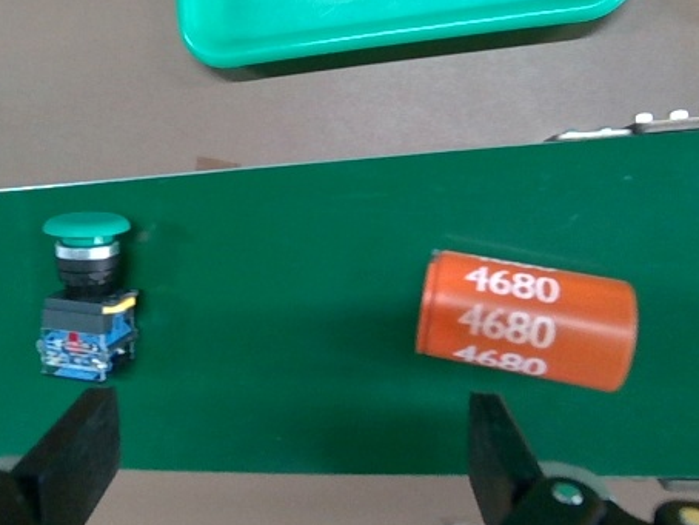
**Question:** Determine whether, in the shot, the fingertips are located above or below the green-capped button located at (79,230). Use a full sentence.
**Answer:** In the shot, the fingertips are below the green-capped button located at (79,230).

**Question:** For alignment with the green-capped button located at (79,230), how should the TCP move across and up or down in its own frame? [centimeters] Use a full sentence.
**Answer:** The sideways and vertical offset from the gripper's axis to the green-capped button located at (79,230) is 11.5 cm to the left and 2.5 cm up.

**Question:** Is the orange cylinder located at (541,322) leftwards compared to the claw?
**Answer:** No.

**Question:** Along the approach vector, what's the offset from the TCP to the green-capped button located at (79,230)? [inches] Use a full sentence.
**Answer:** The green-capped button located at (79,230) lies ahead of the gripper tips, along the gripper axis, by 5.2 in.

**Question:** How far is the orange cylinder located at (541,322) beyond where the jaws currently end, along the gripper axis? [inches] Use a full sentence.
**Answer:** Moving straight along its axis, the tool tip reaches the level of the orange cylinder located at (541,322) after 1.9 in.

